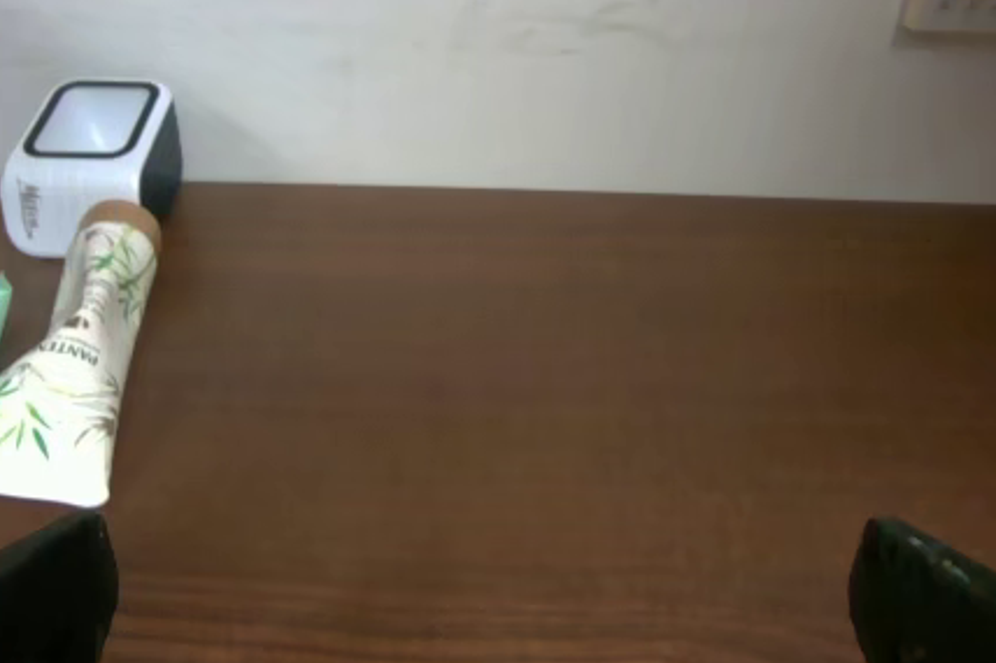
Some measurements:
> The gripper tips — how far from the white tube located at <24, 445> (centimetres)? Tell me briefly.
Looks like 28.7 centimetres.
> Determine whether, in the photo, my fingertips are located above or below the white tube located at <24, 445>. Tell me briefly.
In the photo, the fingertips are below the white tube located at <24, 445>.
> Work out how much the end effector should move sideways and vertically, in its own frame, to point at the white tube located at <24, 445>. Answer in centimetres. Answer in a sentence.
It's 18.9 centimetres left and 12.1 centimetres down in the gripper's frame.
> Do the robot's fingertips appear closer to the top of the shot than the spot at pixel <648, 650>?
Yes.
